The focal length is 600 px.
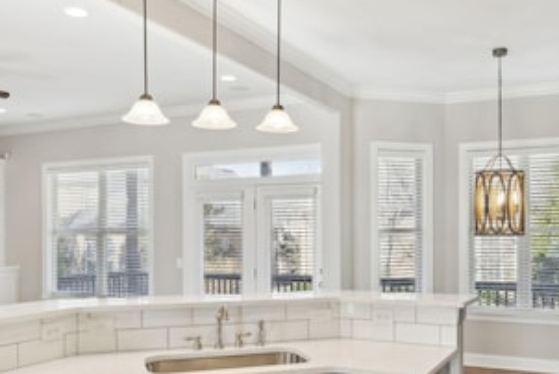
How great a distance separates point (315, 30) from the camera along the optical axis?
15.3 ft

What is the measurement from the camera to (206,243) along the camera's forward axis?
7016mm

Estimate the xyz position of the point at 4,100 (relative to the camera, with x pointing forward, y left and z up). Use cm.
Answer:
(687, 297, 91)

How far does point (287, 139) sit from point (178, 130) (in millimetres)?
1400

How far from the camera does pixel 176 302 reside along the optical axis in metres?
3.08

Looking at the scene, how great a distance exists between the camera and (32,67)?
5518 mm

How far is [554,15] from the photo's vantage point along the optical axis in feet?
14.0

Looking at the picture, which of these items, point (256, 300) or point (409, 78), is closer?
point (256, 300)

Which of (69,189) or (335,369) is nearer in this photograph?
(335,369)

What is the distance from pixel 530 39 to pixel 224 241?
3.83 meters

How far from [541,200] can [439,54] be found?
2.02 metres

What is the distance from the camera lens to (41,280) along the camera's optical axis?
8.13 meters

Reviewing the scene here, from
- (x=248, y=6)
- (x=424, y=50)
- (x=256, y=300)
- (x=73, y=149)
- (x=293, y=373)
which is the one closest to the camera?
(x=293, y=373)

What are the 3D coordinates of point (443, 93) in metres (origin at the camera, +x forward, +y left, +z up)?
(6.49, -1.78, 1.00)

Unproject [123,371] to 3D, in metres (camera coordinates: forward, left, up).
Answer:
(2.57, 0.66, -0.79)

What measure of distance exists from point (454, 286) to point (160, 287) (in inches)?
135

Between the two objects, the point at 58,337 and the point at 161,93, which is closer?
the point at 58,337

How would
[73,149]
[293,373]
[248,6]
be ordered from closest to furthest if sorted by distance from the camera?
1. [293,373]
2. [248,6]
3. [73,149]

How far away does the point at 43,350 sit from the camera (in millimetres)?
2815

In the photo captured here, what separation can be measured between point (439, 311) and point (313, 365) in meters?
0.78

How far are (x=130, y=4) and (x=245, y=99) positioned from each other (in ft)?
10.2

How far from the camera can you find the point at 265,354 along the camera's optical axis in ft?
9.89

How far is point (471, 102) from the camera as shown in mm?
6419
